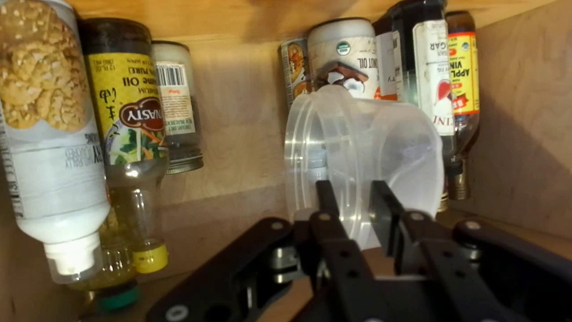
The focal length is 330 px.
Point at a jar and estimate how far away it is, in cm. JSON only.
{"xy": [171, 56], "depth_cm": 34.6}
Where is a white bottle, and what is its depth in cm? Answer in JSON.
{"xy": [50, 148], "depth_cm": 21.0}
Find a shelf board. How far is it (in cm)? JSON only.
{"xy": [239, 20], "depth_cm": 31.5}
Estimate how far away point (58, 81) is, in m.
0.213
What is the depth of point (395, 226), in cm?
12.5
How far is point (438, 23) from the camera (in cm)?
30.5
